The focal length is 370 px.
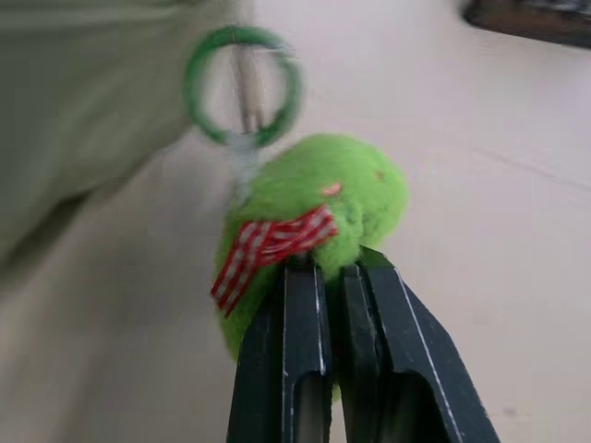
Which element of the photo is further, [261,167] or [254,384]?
[261,167]

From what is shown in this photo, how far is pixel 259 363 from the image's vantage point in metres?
0.061

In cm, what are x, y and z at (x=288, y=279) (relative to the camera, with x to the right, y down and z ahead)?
(0.0, 1.2, 7.3)

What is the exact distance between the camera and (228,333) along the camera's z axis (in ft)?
0.277

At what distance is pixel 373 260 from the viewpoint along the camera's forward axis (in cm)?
8.1

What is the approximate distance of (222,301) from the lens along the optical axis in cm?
8.1

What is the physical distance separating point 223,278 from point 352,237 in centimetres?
2.9

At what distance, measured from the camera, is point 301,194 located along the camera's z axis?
8.2 centimetres

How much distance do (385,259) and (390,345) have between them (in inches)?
0.97

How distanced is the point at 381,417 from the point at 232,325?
0.037 m

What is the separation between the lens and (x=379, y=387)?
0.199 feet

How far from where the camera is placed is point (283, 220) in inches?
3.12

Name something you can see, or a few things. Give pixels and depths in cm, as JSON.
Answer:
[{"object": "green plush keychain", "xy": [313, 208], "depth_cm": 8.0}]

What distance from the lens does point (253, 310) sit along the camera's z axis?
8.2cm

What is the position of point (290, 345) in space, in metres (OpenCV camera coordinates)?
(0.000, 0.021, 0.061)

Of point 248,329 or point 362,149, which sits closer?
point 248,329
